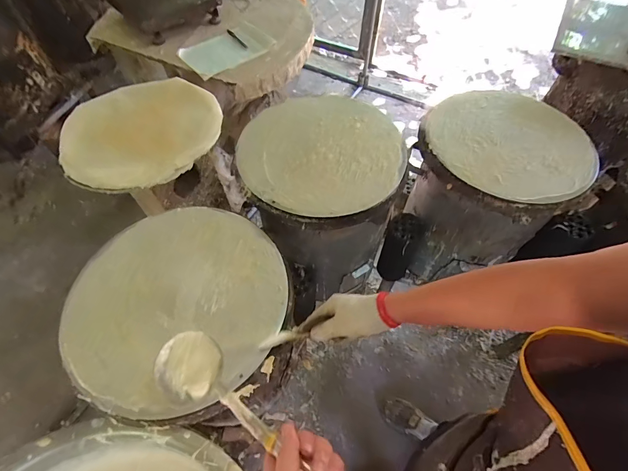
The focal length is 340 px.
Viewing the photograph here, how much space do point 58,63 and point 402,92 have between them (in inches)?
87.54

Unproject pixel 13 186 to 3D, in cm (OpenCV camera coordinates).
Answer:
(-175.0, -28.8, 199.3)

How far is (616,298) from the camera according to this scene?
0.292m

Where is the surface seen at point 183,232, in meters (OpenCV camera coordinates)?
(-0.256, -0.006, 0.672)

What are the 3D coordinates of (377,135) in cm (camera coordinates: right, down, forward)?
(15.2, -24.0, 81.8)

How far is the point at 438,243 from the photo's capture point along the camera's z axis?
991mm

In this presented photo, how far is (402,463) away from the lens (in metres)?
1.111

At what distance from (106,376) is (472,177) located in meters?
0.810

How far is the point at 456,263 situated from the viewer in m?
0.989

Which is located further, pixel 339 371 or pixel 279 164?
pixel 339 371

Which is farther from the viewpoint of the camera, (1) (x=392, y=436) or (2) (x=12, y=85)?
(2) (x=12, y=85)

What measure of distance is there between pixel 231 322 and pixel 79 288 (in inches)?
11.54

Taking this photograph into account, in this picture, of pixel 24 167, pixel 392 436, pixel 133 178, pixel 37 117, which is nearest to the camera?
pixel 133 178

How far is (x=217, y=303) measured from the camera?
604 millimetres

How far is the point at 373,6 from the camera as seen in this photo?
6.980ft

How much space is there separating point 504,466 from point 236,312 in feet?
1.456

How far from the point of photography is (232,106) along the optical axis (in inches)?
55.12

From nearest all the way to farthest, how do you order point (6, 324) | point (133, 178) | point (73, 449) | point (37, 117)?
point (73, 449), point (133, 178), point (6, 324), point (37, 117)

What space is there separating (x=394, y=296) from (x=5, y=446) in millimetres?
1536

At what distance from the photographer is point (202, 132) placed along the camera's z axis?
0.857 meters

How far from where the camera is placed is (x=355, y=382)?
1.337 meters

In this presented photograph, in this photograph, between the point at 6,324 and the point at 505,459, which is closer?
the point at 505,459

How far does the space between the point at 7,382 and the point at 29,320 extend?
25.3 centimetres
